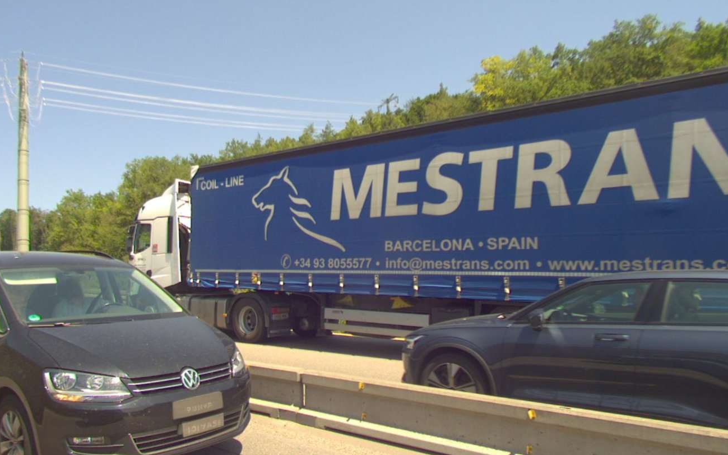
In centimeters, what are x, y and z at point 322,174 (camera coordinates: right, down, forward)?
(-82, -100, 1085)

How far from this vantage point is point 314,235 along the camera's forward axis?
35.6 ft

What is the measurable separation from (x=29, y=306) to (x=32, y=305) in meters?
0.04

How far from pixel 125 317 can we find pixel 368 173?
19.9ft

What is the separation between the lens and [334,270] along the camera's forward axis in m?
10.5

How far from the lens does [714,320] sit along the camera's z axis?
13.9 feet

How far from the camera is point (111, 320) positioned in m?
4.62

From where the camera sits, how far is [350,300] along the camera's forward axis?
12.2 metres

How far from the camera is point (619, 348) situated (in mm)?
4584

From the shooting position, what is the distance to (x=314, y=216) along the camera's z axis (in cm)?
1088

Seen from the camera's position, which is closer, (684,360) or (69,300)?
(684,360)

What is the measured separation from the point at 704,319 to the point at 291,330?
8404 millimetres

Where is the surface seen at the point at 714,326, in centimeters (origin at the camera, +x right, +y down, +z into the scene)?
(248, 70, 423)

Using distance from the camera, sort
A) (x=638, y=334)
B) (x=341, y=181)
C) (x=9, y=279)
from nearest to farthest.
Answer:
(x=638, y=334), (x=9, y=279), (x=341, y=181)

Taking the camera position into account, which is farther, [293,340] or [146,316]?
[293,340]

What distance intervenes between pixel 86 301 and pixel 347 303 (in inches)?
249

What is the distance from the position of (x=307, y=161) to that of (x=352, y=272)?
242 cm

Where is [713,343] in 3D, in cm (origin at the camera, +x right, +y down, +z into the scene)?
(253, 83, 432)

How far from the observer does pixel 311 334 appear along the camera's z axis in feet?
35.7

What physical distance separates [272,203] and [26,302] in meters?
6.31

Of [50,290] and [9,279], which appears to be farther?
[50,290]

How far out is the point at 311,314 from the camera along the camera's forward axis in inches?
427

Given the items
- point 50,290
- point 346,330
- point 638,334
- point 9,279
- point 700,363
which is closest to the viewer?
point 700,363
